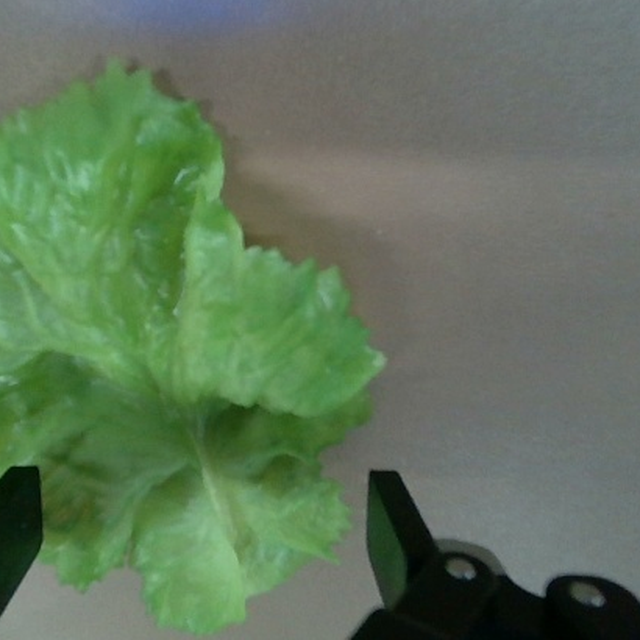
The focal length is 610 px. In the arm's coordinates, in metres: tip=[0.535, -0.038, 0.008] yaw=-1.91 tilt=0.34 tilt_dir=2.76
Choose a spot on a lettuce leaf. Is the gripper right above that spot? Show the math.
Lettuce leaf: pixel (74, 300)
Where the gripper would land: (209, 487)
Gap right in the image ≈ -0.029 m
Gap up in the image ≈ 0.059 m
Image right, in the arm's axes = (cos(yaw), sin(yaw)) = (cos(-1.91), sin(-1.91)) = (-0.333, -0.943)
Image up, in the arm's axes = (-sin(yaw), cos(yaw)) = (0.943, -0.333)
Move = gap right × image right + gap up × image up = -0.029 × (-0.333, -0.943) + 0.059 × (0.943, -0.333) = (0.065, 0.008) m
New position = tip + move = (0.535, -0.038) + (0.065, 0.008) = (0.600, -0.030) m
Length of the move = √(0.065² + 0.008²) = 0.065 m
Lined up (within 0.02 m)? 0.065 ≥ 0.02, so no
